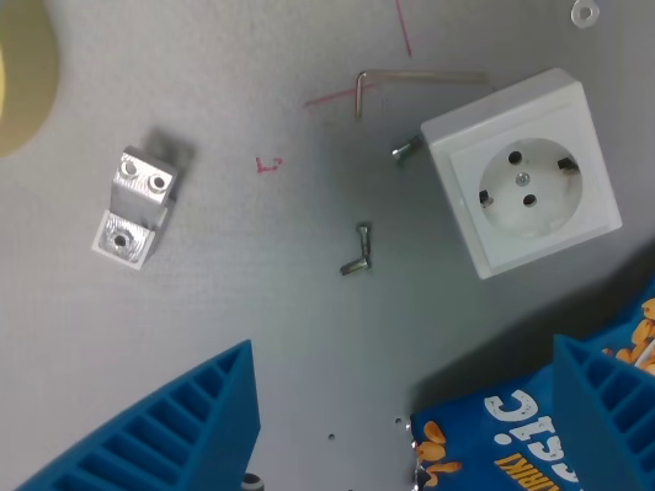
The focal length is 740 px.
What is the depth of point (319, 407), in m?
0.391
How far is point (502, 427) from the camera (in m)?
0.343
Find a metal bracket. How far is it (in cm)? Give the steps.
Position in the image: (140, 203)
Edge pixels: (111, 200), (167, 219)
Size in the image = √((167 - 111)² + (219 - 200)²) = 59 px
Real size ≈ 2.5 cm
Distance from the camera = focal length · real size / size in the image = 740 · 2.5 / 59 = 31.4 cm
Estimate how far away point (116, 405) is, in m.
0.387
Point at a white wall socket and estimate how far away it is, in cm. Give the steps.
Position in the image: (523, 206)
Edge pixels: (496, 93), (556, 250)
Size in the image = √((556 - 496)² + (250 - 93)²) = 168 px
Real size ≈ 7.1 cm
Distance from the camera = focal length · real size / size in the image = 740 · 7.1 / 168 = 31.3 cm
